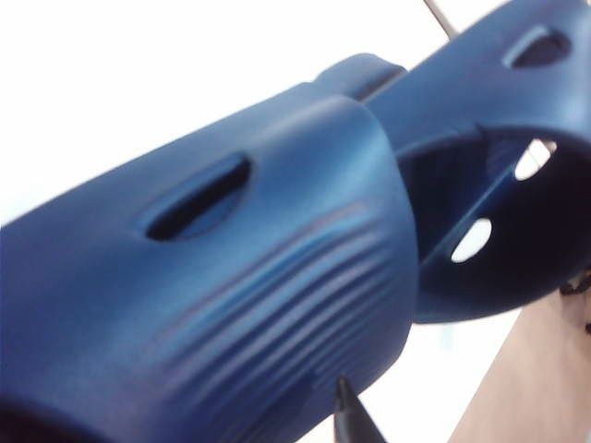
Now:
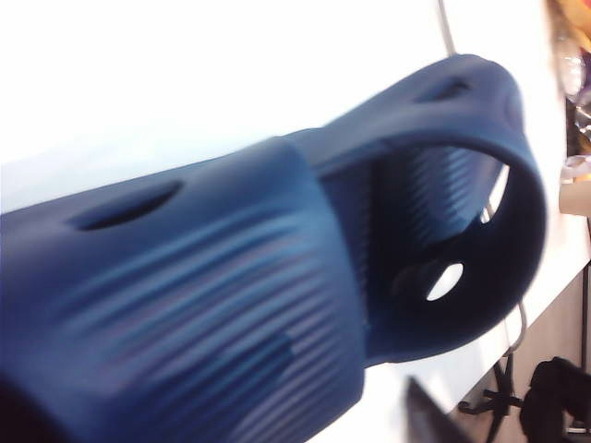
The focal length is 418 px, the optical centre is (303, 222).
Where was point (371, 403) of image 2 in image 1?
[410, 341]
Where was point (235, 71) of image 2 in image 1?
[46, 28]
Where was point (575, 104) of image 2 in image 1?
out of view
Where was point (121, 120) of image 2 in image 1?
out of view
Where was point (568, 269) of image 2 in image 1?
out of view
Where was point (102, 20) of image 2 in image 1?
out of view
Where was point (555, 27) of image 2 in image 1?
out of view
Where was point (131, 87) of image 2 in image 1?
out of view
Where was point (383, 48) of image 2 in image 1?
out of view
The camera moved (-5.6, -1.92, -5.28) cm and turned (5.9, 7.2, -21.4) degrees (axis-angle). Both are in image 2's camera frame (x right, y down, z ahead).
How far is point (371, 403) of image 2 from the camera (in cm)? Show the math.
Match in image 1: (410, 341)
Lens distortion: small
With the camera's turn undone = (410, 341) rotated by (-5.9, -7.2, 21.4) degrees = (300, 408)
Parallax in x = 300 − 371 = -71 px
Pixels from centre = 300 − 303 = -3 px
Depth = (focal length × move right − pixels from centre × move ahead) / parallax = (418 × (-5.6) − (-3) × (-5.28)) / (-71) = (-2340.8 − 15.84) / (-71) = -2356.64 / (-71) = 33.2 cm
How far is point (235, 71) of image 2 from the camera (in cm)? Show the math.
Match in image 1: (46, 28)
Lens distortion: small
With the camera's turn undone = (46, 28) rotated by (-5.9, -7.2, 21.4) degrees = (71, -25)
Parallax in x = 71 − 235 = -164 px
Pixels from centre = 71 − 303 = -232 px
Depth = (focal length × move right − pixels from centre × move ahead) / parallax = (418 × (-5.6) − (-232) × (-5.28)) / (-164) = (-2340.8 − 1224.96) / (-164) = -3565.76 / (-164) = 21.7 cm
